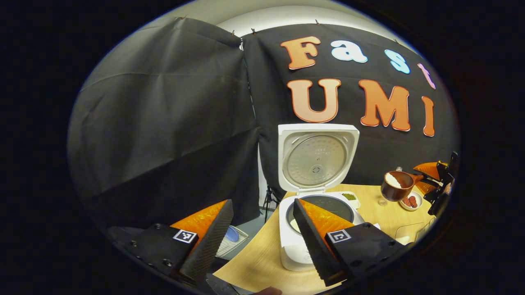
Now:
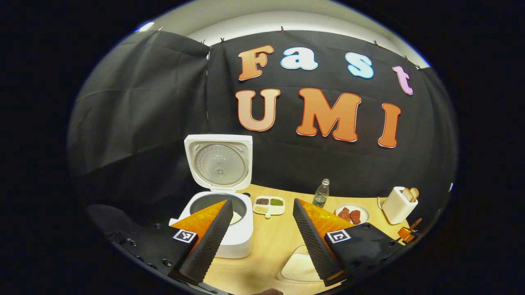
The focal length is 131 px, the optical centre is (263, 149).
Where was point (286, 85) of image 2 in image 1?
[344, 75]
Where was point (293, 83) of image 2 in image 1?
[350, 74]
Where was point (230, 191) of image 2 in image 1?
[320, 191]
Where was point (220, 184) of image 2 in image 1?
[310, 185]
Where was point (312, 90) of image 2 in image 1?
[370, 81]
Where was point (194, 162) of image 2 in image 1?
[286, 160]
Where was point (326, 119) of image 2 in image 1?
[385, 110]
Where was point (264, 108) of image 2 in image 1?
[325, 99]
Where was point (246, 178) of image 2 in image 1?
[341, 174]
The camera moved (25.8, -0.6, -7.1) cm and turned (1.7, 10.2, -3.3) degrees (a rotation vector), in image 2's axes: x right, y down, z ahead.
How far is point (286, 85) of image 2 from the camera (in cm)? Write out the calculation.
Match in image 1: (344, 75)
Lens distortion: too large to triangulate
Estimated depth ≈ 70.6 cm
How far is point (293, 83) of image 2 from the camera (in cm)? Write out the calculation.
Match in image 1: (350, 74)
Lens distortion: too large to triangulate
Estimated depth ≈ 68.5 cm
